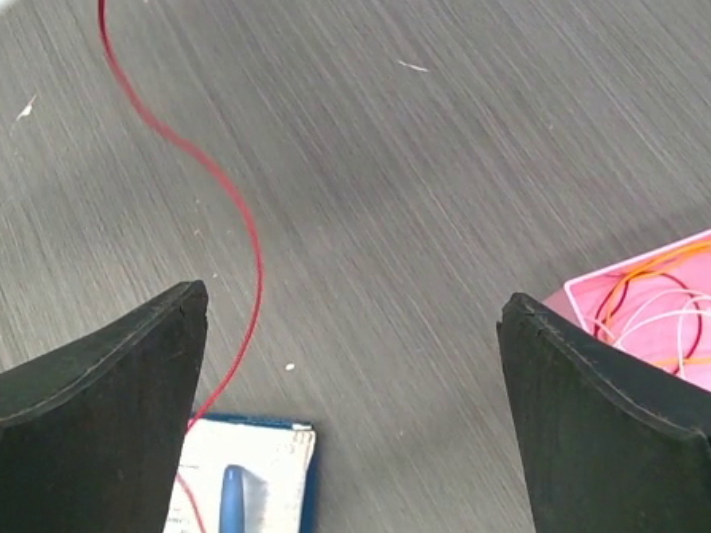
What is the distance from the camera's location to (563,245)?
16.78 inches

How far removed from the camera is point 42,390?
0.085 metres

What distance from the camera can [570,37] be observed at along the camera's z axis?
1.546 feet

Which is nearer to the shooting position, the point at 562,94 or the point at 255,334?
the point at 255,334

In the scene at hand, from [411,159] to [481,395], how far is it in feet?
0.555

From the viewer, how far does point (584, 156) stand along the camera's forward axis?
1.457ft

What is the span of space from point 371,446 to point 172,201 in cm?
21.4

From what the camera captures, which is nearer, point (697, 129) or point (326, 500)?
point (326, 500)

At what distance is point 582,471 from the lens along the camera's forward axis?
0.097 m

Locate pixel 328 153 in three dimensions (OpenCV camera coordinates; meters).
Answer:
(-0.019, -0.082, 0.446)

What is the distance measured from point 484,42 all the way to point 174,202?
10.37 inches

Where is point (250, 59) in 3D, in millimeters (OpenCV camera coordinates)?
(-80, -158, 468)

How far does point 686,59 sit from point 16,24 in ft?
1.720

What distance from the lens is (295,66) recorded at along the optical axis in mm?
467

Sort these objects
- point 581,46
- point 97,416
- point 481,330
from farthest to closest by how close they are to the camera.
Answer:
1. point 581,46
2. point 481,330
3. point 97,416

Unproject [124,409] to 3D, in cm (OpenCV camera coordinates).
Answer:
(-3.7, 2.3, 10.2)

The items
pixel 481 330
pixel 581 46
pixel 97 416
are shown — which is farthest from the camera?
pixel 581 46

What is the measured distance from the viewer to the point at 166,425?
12.4 cm

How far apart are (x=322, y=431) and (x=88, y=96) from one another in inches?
11.82

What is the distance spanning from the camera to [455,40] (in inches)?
18.56

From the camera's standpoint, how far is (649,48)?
468mm

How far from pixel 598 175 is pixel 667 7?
16.5 centimetres

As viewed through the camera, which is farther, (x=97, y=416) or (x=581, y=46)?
(x=581, y=46)
